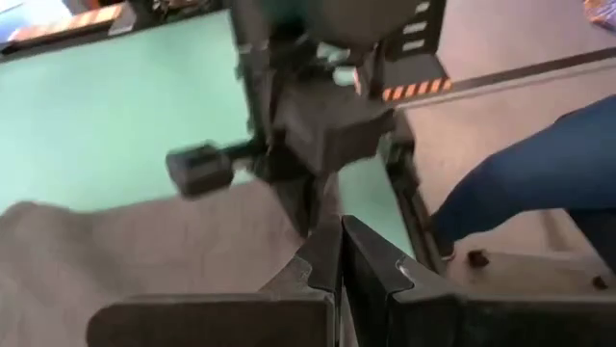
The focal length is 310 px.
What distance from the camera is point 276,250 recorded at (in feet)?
1.09

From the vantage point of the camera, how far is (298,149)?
0.714ft

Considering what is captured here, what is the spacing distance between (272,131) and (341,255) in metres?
0.16

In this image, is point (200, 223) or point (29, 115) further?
point (29, 115)

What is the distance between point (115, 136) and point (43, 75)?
13.01 inches

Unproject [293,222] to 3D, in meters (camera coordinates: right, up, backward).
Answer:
(-0.016, -0.042, -0.282)

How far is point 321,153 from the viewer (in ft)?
0.65

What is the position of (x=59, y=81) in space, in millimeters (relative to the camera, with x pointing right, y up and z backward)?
(-506, 190, -620)

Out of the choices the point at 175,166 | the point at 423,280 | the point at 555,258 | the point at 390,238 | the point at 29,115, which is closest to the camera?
the point at 423,280

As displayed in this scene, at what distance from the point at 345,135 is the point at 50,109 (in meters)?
0.63

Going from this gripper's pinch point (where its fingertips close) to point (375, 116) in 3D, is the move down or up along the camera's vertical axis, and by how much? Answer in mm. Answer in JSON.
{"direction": "up", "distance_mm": 58}

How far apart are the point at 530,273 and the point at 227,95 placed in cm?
104.5

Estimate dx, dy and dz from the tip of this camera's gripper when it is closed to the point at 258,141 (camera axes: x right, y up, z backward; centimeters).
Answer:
(-5.0, 4.6, -13.0)

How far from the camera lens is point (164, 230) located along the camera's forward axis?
37.1 cm

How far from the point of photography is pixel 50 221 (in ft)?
1.32

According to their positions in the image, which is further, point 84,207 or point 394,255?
point 84,207

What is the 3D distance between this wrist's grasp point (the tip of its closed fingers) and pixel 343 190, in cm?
25.0

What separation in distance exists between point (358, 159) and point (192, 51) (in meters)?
0.52

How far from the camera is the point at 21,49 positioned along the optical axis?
73.8cm

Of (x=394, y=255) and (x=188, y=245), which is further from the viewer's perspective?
(x=188, y=245)

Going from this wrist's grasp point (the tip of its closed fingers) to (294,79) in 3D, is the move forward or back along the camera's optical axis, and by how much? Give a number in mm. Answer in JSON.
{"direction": "forward", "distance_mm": 106}

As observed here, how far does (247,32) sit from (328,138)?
0.09 metres

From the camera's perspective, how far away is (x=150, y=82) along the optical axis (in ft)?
1.84

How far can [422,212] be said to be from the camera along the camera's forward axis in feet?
1.05

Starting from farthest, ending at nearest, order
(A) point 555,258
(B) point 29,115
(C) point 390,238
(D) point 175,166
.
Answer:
(A) point 555,258 > (B) point 29,115 > (C) point 390,238 > (D) point 175,166

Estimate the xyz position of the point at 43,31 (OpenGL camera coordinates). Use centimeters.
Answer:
(-65.1, 35.3, -75.3)

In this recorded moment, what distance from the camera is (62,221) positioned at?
403 mm
